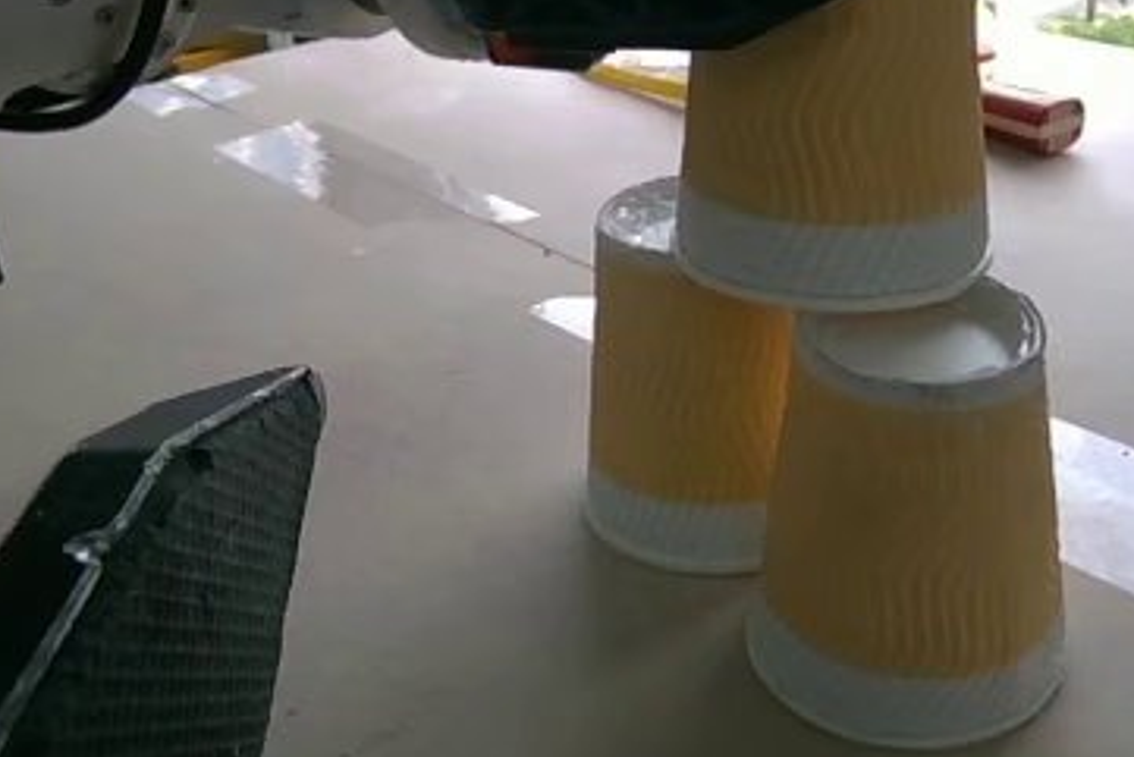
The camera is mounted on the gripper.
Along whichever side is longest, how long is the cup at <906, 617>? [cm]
9.1 cm

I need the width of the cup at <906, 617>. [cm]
6.1 cm

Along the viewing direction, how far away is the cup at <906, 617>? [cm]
25.7 cm

